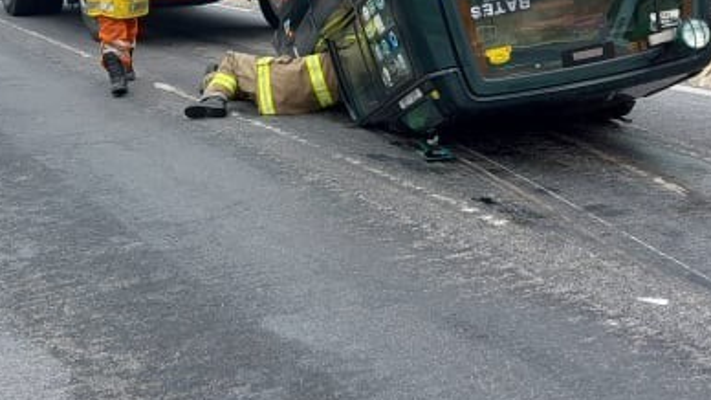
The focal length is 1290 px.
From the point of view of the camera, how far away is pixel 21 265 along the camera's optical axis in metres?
5.39

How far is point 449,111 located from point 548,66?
0.53 m

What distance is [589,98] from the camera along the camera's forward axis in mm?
6788

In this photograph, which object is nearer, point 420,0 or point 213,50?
point 420,0

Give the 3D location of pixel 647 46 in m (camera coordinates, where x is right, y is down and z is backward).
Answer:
(1.43, -0.76, -6.51)

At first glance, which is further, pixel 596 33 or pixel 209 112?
pixel 209 112

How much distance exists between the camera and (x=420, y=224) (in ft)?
18.9

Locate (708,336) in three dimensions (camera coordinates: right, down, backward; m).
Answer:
(1.12, 0.43, -4.34)

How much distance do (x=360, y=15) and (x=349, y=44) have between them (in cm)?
48

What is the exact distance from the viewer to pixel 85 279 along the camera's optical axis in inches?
204

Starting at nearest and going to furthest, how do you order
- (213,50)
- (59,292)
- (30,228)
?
(59,292) < (30,228) < (213,50)

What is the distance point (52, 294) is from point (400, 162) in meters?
2.52

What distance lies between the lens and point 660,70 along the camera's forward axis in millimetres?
6546

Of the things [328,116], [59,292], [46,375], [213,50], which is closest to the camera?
[46,375]

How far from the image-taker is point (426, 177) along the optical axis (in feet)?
21.8

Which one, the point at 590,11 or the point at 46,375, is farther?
the point at 590,11

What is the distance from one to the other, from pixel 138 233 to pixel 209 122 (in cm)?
260

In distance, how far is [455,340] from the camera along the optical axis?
172 inches

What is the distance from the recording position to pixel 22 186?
22.3 ft

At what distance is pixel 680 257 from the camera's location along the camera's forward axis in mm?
5166

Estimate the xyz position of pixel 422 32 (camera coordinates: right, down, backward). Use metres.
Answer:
(0.32, -0.81, -6.29)

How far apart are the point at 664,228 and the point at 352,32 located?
8.06 feet

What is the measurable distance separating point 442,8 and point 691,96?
3.04m
